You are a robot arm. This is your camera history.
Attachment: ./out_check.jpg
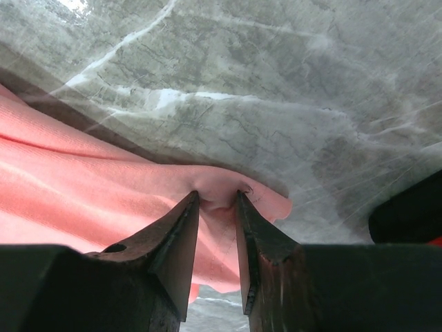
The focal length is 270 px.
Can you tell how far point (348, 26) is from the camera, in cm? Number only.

10.0

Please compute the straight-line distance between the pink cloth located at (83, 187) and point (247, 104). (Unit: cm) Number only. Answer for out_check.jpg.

9.5

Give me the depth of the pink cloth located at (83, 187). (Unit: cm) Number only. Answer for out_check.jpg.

14.2

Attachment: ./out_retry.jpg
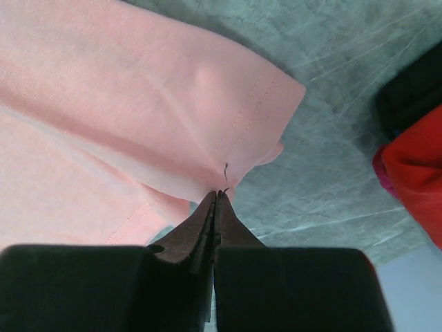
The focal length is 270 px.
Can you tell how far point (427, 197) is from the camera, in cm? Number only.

11.3

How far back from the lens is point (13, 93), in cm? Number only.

11.0

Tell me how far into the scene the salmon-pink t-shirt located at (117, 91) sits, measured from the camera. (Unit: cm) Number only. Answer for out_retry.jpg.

11.8

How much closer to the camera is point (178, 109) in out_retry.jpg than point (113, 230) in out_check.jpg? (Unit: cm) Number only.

3.6

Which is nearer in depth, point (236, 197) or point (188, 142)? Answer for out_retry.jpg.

point (188, 142)

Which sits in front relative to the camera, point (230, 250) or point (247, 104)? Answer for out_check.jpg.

point (247, 104)

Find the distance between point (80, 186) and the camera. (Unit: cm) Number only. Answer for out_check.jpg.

14.1

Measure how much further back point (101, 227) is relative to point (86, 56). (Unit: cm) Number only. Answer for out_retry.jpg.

8.6

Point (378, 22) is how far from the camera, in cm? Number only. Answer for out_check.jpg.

9.9

